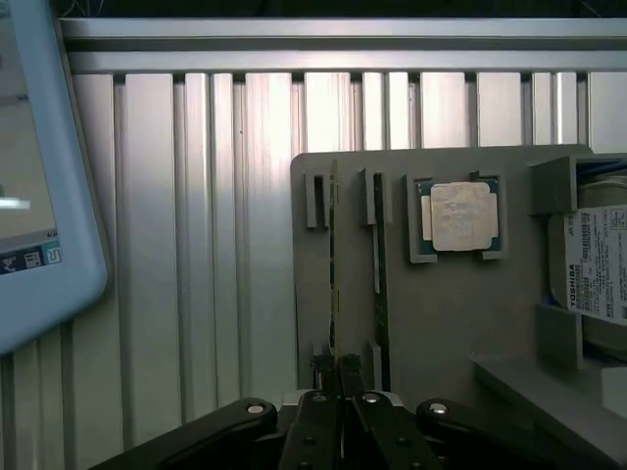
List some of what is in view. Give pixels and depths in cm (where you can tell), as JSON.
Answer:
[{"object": "labelled hard drive", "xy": [600, 264], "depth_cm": 20.6}, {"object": "square silver processor chip", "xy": [460, 215], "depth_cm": 24.0}, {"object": "ram", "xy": [333, 264]}, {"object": "grey holder", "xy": [460, 313], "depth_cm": 25.3}, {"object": "light-blue-framed tablet", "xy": [39, 196], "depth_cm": 22.0}]

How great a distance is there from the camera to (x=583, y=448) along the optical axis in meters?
0.158

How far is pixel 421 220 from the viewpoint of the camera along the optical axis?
0.792 feet

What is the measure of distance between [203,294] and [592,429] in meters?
0.219

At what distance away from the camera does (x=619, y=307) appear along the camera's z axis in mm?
196

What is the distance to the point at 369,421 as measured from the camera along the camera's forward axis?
93 mm

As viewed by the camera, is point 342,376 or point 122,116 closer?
point 342,376

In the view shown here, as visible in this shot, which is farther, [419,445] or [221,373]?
[221,373]

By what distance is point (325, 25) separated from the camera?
0.259 meters

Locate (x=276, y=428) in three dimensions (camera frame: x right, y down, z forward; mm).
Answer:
(-9, 49, 99)

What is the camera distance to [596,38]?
0.266m

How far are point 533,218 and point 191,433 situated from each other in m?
0.249

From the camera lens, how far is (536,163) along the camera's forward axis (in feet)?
0.843

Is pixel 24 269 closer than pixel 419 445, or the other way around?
pixel 419 445

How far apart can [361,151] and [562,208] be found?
0.125 m

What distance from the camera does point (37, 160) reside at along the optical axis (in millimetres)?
221

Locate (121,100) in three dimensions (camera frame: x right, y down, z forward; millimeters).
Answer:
(-129, -94, 259)

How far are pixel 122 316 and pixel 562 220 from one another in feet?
0.943
